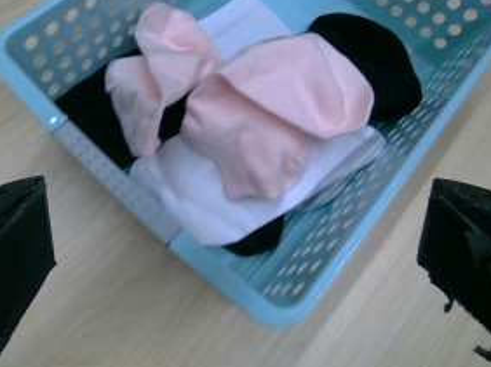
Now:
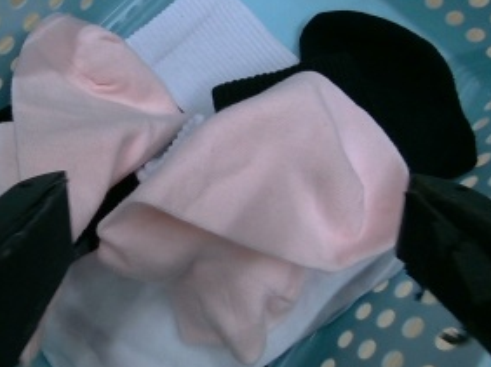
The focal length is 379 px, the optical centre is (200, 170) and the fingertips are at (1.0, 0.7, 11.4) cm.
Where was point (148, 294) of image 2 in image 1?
[206, 168]
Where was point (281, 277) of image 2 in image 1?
[293, 143]
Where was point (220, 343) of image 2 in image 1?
[253, 191]
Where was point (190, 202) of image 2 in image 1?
[242, 81]
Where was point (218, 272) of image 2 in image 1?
[254, 137]
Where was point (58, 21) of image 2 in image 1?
[159, 5]
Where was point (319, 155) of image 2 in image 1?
[315, 74]
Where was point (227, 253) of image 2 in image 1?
[260, 125]
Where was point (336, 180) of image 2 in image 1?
[326, 88]
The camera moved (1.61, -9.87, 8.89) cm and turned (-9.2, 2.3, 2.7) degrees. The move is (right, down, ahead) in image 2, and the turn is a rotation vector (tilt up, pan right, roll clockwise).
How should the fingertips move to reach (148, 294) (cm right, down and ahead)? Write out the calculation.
In image 1: (206, 168)
Lens distortion: small
Corrected for the turn = (206, 168) rotated by (9.2, -2.3, -2.7) degrees = (189, 107)
Shift in y = 107 - 294 = -187 px
Pixels from centre = 107 - 170 = -63 px
Depth = (focal length × move down - pixels from centre × move ahead) / shift = (379 × (-9.87) - (-63) × 8.89) / (-187) = (-3740.73 - (-560.07)) / (-187) = -3180.66 / (-187) = 17.0 cm
Right of the camera = (x - centre x) × depth / focal length = (148 - 200) × 17.0 / 379 = -2.3 cm
Down from the camera = (y - centre y) × depth / focal length = (294 - 170) × 17.0 / 379 = 5.6 cm
From the fingertips = (right, down, depth) - fingertips = (-2.3, 5.6, 17.0) - (1.0, 0.7, 11.4) = (-3.3, 4.9, 5.6) cm
Between the fingers? no
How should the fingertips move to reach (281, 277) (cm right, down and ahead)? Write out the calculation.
In image 1: (293, 143)
Lens distortion: small
Corrected for the turn = (293, 143) rotated by (9.2, -2.3, -2.7) degrees = (276, 77)
Shift in y = 77 - 277 = -200 px
Pixels from centre = 77 - 170 = -93 px
Depth = (focal length × move down - pixels from centre × move ahead) / shift = (379 × (-9.87) - (-93) × 8.89) / (-200) = (-3740.73 - (-826.77)) / (-200) = -2913.96 / (-200) = 14.6 cm
Right of the camera = (x - centre x) × depth / focal length = (281 - 200) × 14.6 / 379 = 3.1 cm
Down from the camera = (y - centre y) × depth / focal length = (277 - 170) × 14.6 / 379 = 4.1 cm
From the fingertips = (right, down, depth) - fingertips = (3.1, 4.1, 14.6) - (1.0, 0.7, 11.4) = (2.1, 3.4, 3.2) cm
Between the fingers? no
